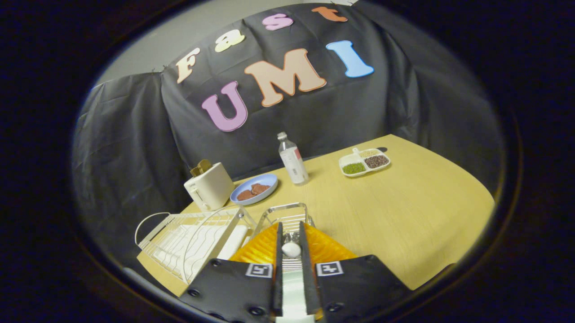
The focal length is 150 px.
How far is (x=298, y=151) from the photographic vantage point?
0.450m

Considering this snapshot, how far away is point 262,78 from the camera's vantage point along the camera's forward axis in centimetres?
64.3

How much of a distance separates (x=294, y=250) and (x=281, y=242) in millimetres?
14

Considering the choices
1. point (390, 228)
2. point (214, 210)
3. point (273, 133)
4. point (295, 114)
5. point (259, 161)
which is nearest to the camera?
point (390, 228)

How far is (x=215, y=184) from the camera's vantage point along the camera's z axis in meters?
0.527

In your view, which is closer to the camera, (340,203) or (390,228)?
(390,228)

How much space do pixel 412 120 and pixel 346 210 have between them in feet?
2.211

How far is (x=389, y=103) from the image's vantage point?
53.5cm

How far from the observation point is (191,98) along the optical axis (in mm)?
742

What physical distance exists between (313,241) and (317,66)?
80.5 cm

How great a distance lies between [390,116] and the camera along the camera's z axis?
0.567 metres

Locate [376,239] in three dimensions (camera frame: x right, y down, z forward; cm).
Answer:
(14.3, 13.9, 18.7)

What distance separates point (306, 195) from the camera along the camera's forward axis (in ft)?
1.314

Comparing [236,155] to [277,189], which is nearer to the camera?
[277,189]

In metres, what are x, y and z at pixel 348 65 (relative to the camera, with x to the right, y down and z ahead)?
(0.283, -0.579, 0.514)

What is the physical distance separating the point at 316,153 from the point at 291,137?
0.547ft

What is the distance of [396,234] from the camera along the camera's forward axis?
0.175m

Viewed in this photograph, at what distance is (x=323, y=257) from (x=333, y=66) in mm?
817

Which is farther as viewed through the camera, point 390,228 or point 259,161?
point 259,161

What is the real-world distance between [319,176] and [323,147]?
34.1 cm

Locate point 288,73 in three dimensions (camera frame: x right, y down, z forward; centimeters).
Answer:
(-1.6, -55.2, 61.0)

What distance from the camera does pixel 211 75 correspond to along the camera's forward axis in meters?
0.657

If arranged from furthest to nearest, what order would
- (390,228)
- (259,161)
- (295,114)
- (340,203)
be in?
1. (259,161)
2. (295,114)
3. (340,203)
4. (390,228)
